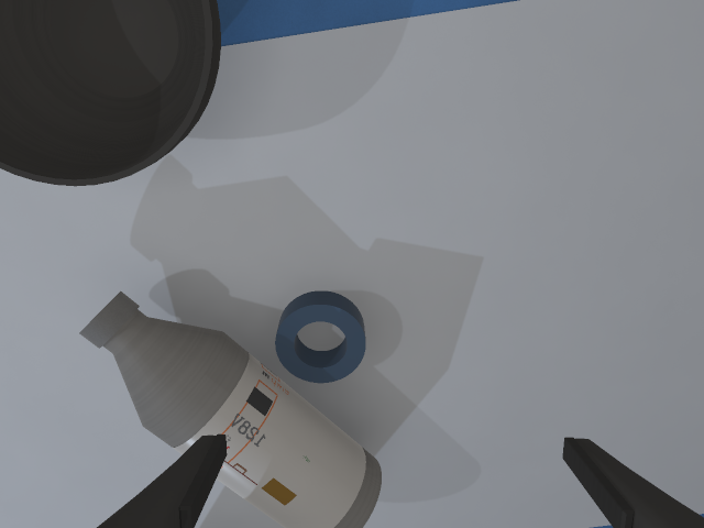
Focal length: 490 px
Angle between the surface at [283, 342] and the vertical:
90°
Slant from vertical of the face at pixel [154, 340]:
32°
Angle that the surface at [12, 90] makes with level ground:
60°
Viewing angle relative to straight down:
22°
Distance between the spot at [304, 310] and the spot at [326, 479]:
3.8 inches
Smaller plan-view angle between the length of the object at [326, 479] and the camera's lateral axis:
47°
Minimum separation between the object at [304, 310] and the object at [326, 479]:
0.3 inches
